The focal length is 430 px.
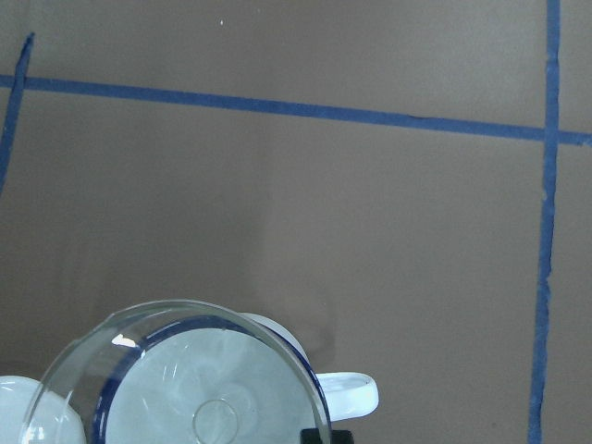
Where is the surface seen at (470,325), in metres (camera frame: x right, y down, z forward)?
(0.121, 0.070, 0.298)

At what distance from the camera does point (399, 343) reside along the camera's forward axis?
29.8 centimetres

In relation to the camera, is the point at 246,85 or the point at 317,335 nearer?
the point at 317,335

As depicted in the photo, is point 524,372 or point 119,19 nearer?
point 524,372

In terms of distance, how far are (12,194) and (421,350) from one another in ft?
1.03

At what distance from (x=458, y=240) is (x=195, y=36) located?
247mm

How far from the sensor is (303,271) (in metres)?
0.30

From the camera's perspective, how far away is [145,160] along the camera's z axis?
0.32m

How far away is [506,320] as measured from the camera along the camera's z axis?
0.30 m

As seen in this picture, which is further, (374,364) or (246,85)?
(246,85)

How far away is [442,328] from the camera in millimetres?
298

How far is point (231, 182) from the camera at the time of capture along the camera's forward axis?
0.31 meters

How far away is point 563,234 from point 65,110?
37.6cm

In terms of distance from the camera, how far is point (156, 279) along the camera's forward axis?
30.6 cm

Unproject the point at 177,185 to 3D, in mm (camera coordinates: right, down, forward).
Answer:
(-87, -29, 314)

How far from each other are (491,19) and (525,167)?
11.7 cm

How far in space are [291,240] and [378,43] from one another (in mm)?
164

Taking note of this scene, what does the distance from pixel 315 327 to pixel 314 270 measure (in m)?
0.04

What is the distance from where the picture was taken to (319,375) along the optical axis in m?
0.29

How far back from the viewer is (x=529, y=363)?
29.4 centimetres

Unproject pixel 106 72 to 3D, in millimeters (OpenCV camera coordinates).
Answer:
(-144, -115, 326)
